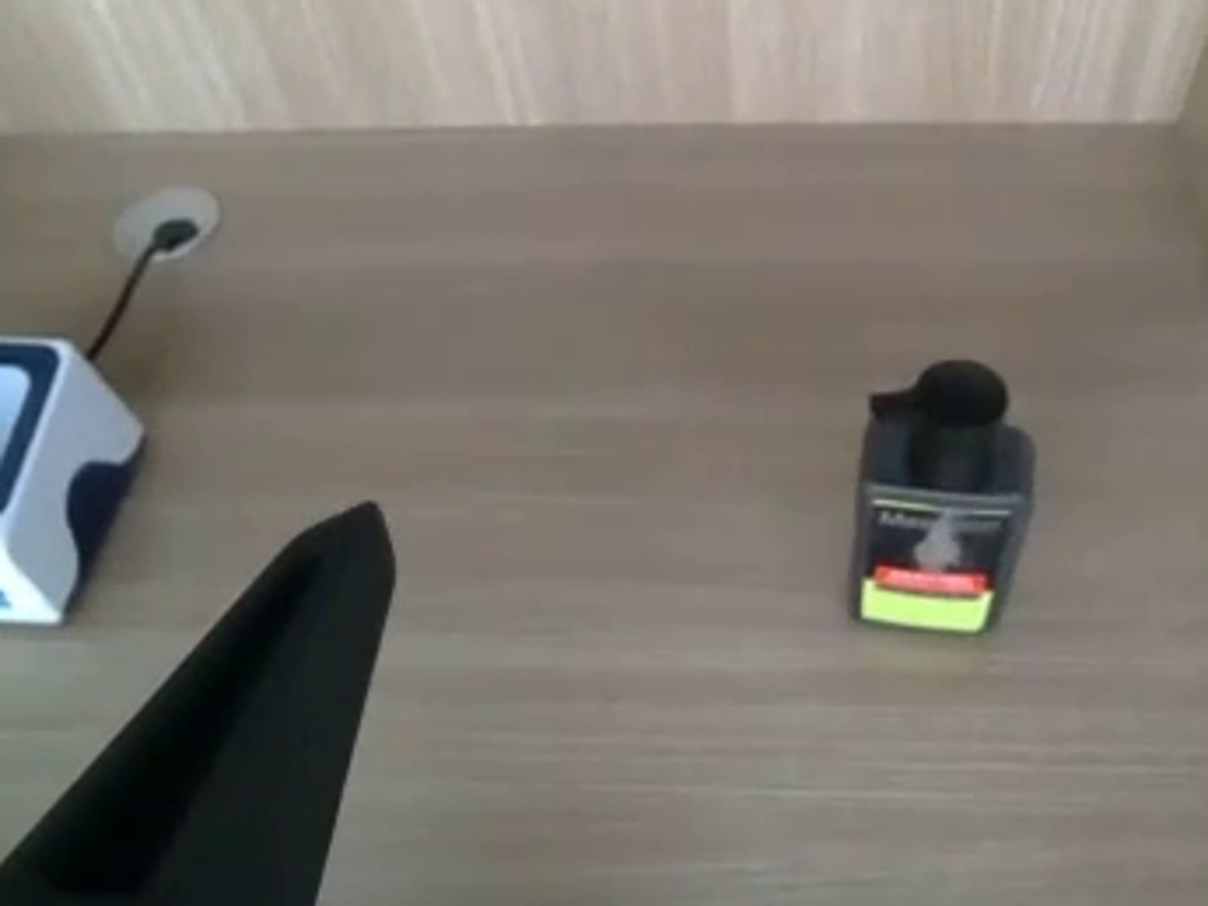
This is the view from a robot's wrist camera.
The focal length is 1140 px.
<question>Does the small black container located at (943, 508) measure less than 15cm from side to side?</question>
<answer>yes</answer>
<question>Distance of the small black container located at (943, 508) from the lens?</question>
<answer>39.9cm</answer>
